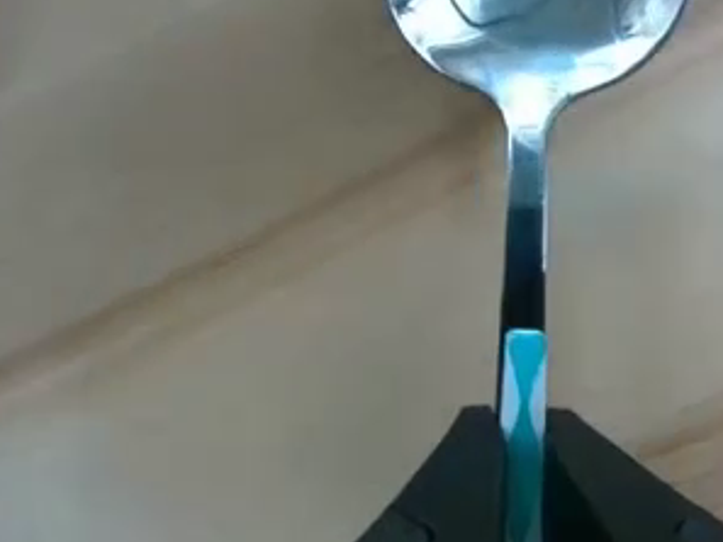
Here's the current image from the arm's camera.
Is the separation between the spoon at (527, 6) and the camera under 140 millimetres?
Yes.
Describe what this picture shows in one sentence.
A black gripper holds a shiny metal spoon with a teal and white handle over a blurry, light brown surface with darker diagonal streaks.
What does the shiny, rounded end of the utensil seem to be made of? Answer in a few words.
Polished metal
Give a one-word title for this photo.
Spoon
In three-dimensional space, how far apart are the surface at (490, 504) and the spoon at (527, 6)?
About 58 millimetres.
